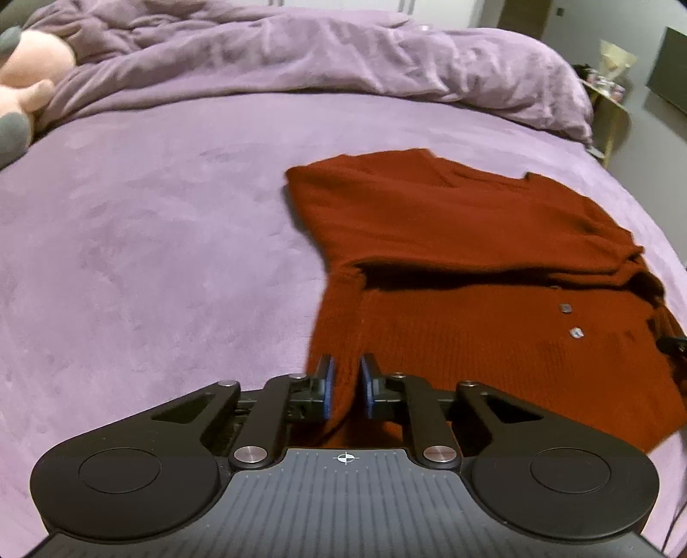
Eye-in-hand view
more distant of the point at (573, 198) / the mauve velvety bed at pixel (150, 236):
the point at (573, 198)
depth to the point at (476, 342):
20 centimeters
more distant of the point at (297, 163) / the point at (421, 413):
the point at (297, 163)
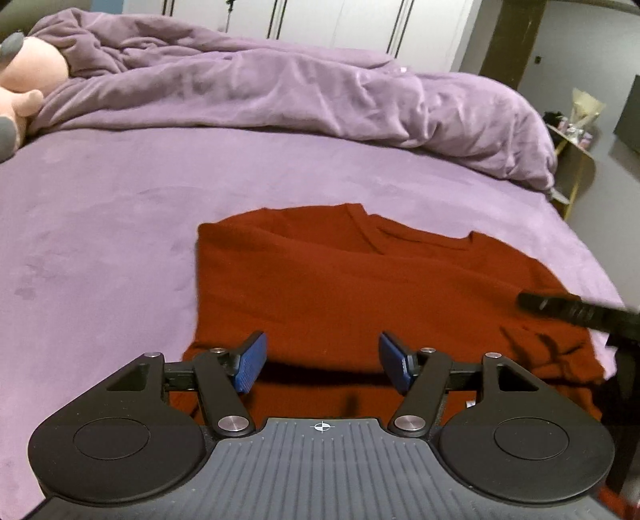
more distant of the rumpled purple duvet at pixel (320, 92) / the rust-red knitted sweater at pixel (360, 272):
the rumpled purple duvet
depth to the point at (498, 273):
32 centimeters
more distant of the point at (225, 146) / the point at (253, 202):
the point at (225, 146)
